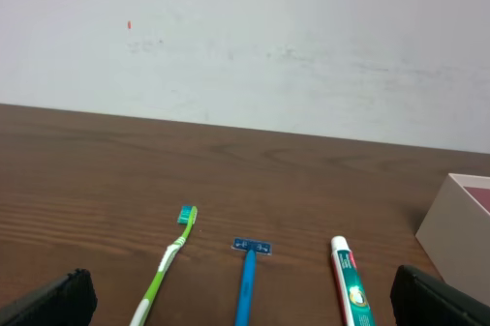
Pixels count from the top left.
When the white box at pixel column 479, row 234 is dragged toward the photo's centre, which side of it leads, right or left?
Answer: left
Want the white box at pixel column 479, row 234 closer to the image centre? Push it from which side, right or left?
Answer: right
